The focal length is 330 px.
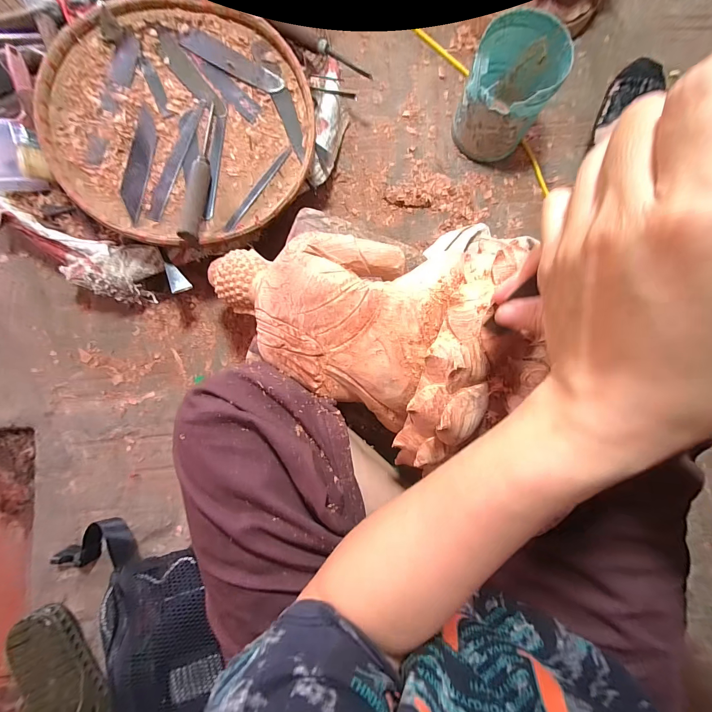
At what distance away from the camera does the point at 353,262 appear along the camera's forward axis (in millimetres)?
306

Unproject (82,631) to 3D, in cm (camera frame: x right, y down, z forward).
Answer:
(-34.0, 34.3, 41.2)

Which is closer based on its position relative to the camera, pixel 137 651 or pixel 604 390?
pixel 604 390

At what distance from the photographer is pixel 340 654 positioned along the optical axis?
0.562 ft

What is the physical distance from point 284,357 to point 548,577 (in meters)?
0.288

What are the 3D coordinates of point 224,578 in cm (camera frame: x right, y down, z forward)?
(-10.9, 18.5, 27.6)

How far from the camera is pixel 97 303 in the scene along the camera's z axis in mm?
474

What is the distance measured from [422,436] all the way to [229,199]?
1.146 feet

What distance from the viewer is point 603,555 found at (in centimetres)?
24.1

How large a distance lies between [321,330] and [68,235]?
1.221 ft

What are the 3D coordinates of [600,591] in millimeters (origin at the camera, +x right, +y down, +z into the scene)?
(179, 172, 242)

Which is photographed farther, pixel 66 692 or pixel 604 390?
pixel 66 692

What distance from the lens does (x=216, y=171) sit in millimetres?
393

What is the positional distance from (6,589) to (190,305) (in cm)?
48.1

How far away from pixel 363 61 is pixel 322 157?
0.797 ft

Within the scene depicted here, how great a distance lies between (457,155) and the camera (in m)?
0.507

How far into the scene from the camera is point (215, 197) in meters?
0.392

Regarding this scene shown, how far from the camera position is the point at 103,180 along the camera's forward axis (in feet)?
1.242

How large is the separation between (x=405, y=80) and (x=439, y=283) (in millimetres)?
450

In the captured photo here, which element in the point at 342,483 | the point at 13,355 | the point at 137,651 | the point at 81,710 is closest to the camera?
the point at 342,483

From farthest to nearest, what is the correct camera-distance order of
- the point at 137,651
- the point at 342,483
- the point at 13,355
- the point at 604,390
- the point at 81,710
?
the point at 13,355 > the point at 81,710 > the point at 137,651 > the point at 342,483 > the point at 604,390

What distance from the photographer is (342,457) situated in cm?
30.2

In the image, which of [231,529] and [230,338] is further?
[230,338]
